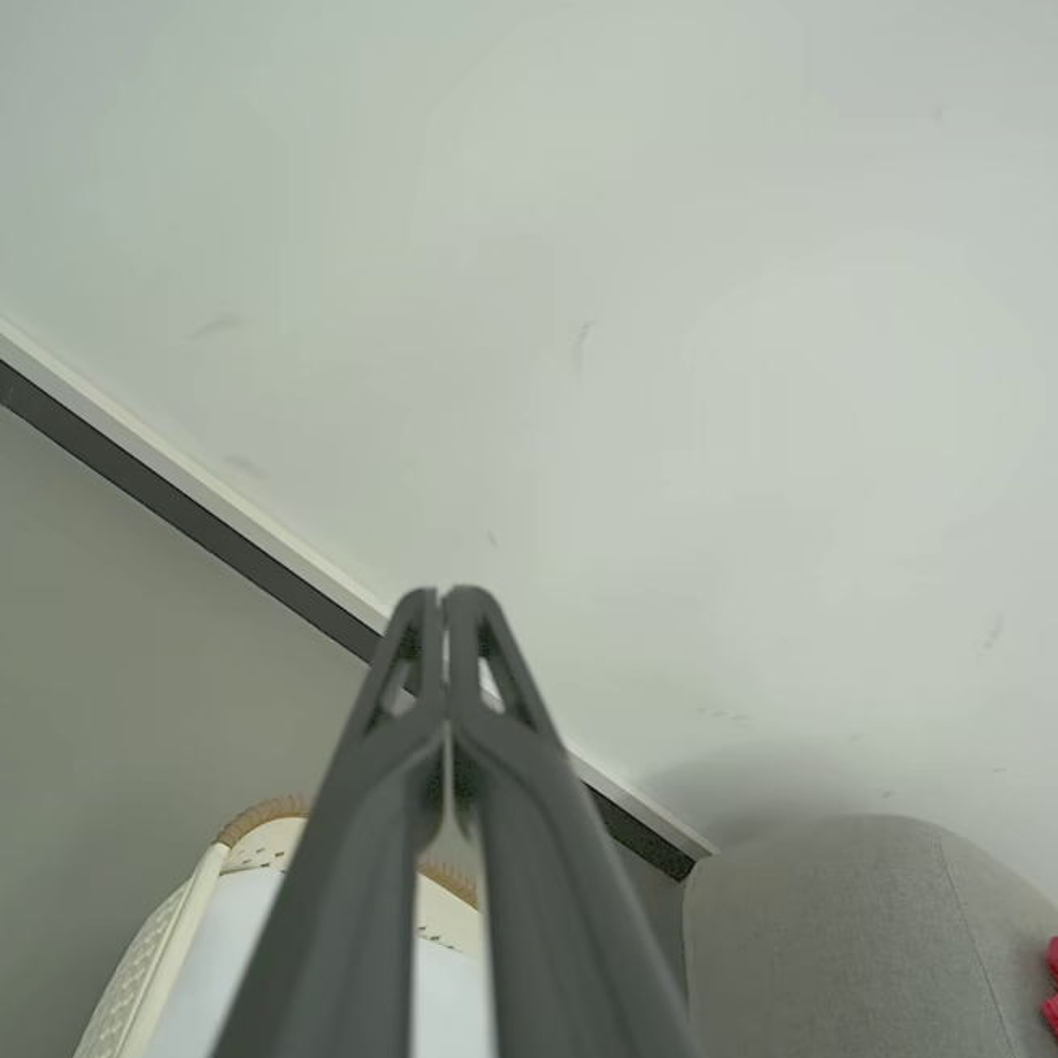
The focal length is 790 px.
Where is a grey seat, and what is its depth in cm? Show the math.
Position in the image: (866, 936)
Opposite edges: (686, 955), (1044, 955)
Size in pixels = 1044 - 686 = 358 px
True size: about 25.5 cm
Distance from the camera = focal length * true size / size in pixels = 790 * 25.5 / 358 = 56.3 cm
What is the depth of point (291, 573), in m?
0.725
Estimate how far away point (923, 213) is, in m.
0.476
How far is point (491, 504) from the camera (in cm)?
65.2
